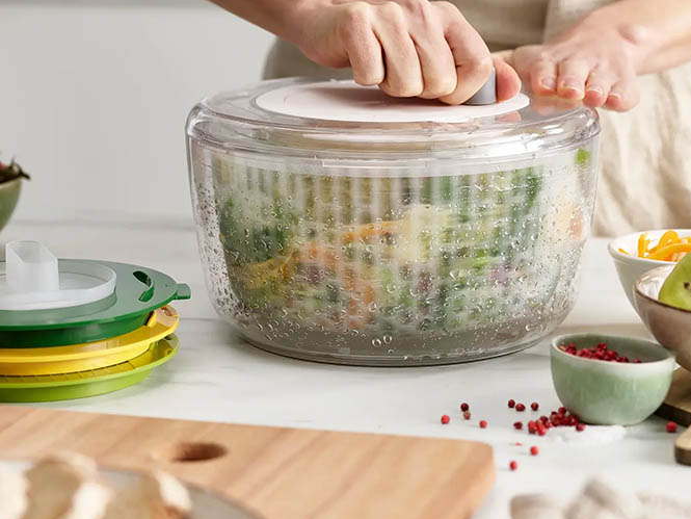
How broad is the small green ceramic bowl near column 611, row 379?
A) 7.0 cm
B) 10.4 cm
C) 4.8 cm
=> A
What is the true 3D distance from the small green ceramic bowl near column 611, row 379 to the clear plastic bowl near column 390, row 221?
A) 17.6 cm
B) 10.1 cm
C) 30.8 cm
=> A
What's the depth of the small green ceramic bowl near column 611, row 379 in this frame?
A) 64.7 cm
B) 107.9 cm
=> B
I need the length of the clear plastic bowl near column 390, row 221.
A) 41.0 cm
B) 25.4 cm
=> B
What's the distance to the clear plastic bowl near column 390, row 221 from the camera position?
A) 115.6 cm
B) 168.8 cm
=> A
